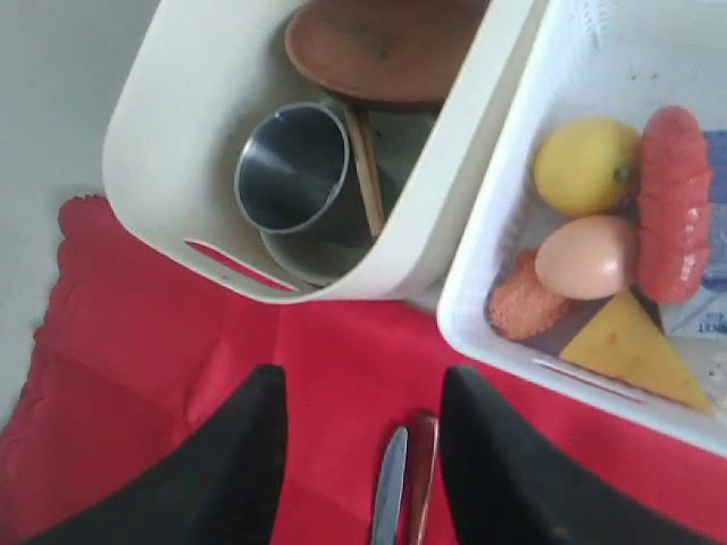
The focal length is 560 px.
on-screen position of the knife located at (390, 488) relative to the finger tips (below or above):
below
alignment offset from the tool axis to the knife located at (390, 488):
right: 18 mm, then down: 188 mm
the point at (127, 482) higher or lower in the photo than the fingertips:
lower
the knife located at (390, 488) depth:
350 mm
